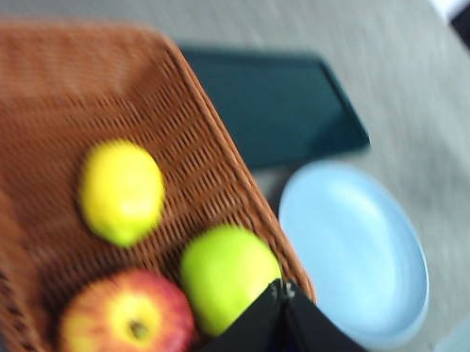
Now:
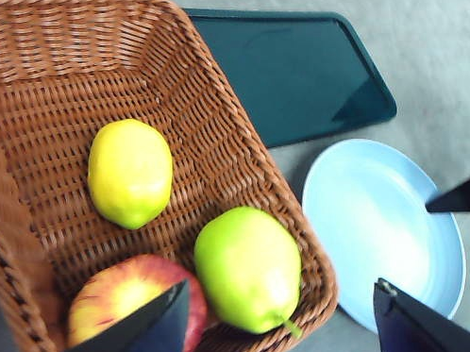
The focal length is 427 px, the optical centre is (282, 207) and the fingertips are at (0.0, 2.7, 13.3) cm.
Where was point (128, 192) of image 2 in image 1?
[120, 210]
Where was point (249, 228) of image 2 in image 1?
[234, 246]
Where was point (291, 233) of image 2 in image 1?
[272, 251]
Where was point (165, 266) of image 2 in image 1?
[155, 281]
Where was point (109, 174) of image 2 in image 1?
[101, 192]
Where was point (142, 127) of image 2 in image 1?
[135, 150]
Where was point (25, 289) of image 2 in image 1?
[19, 299]
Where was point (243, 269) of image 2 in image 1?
[229, 284]
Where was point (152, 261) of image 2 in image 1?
[143, 275]
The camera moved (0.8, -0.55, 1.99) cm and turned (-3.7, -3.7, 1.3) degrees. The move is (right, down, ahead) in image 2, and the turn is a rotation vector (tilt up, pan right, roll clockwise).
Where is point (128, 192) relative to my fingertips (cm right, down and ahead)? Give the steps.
Same point in image 1: (120, 210)
Lens distortion: small
Without the rotation = (120, 210) rotated by (3.7, 3.7, -1.3) degrees = (150, 186)
Shift in x = 150 − 128 = 22 px
Pixels from centre = 150 − 282 = -132 px
Depth = (focal length × move right − pixels from centre × move ahead) / shift = (427 × 0.8 − (-132) × 1.99) / 22 = (341.6 − (-262.68)) / 22 = 604.28 / 22 = 27.5 cm
Right of the camera = (x − centre x) × depth / focal length = (128 − 282) × 27.5 / 427 = -9.9 cm
Down from the camera = (y − centre y) × depth / focal length = (192 − 207) × 27.5 / 427 = -1.0 cm
Offset = (right, down, depth) − fingertips = (-9.9, -1.0, 27.5) − (0.0, 2.7, 13.3) = (-9.9, -3.7, 14.2) cm
Between the fingers? no
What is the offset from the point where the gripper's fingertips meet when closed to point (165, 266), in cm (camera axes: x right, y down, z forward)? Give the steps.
Same point in image 1: (155, 281)
Lens distortion: small
Without the rotation = (155, 281) rotated by (3.7, 3.7, -1.3) degrees = (187, 254)
Shift in x = 187 − 165 = 22 px
Pixels from centre = 187 − 282 = -95 px
Depth = (focal length × move right − pixels from centre × move ahead) / shift = (427 × 0.8 − (-95) × 1.99) / 22 = (341.6 − (-189.05)) / 22 = 530.65 / 22 = 24.1 cm
Right of the camera = (x − centre x) × depth / focal length = (165 − 282) × 24.1 / 427 = -6.6 cm
Down from the camera = (y − centre y) × depth / focal length = (266 − 207) × 24.1 / 427 = 3.3 cm
Offset = (right, down, depth) − fingertips = (-6.6, 3.3, 24.1) − (0.0, 2.7, 13.3) = (-6.6, 0.6, 10.8) cm
Between the fingers? no
